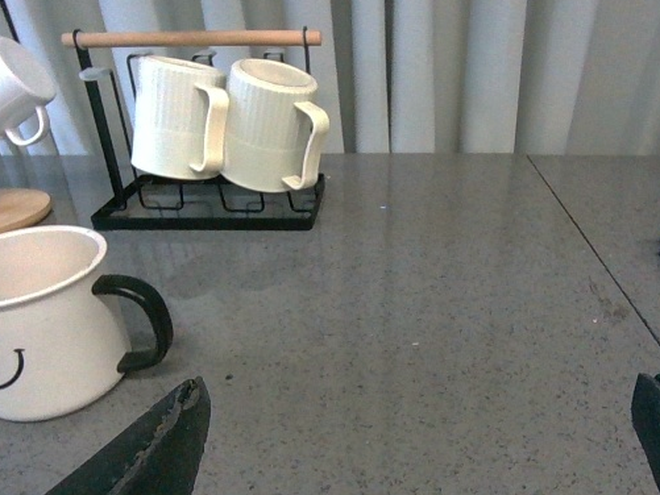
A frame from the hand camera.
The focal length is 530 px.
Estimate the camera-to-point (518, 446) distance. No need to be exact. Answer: Around 276 millimetres
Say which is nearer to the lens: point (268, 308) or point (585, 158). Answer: Point (268, 308)
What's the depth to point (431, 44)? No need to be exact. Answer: Around 682 millimetres
